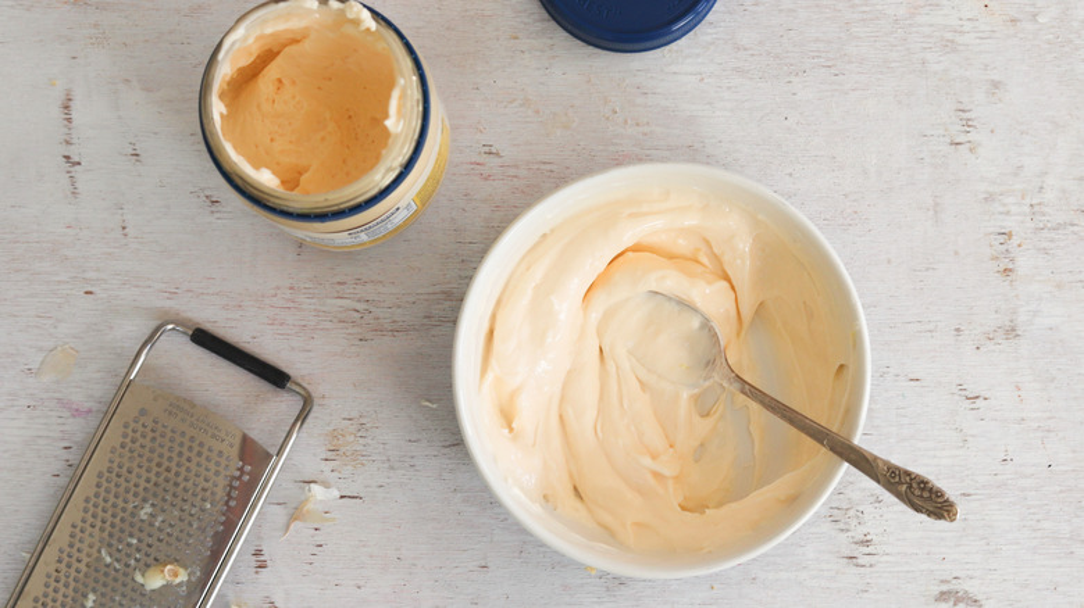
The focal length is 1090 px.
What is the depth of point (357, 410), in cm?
46.4
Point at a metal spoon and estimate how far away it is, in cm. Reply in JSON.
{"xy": [830, 439], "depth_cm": 40.4}
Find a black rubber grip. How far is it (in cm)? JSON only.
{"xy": [241, 358], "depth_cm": 45.3}
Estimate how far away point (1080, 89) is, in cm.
47.8
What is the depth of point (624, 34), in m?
0.458
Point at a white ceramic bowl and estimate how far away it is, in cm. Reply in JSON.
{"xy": [495, 285], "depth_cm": 43.4}
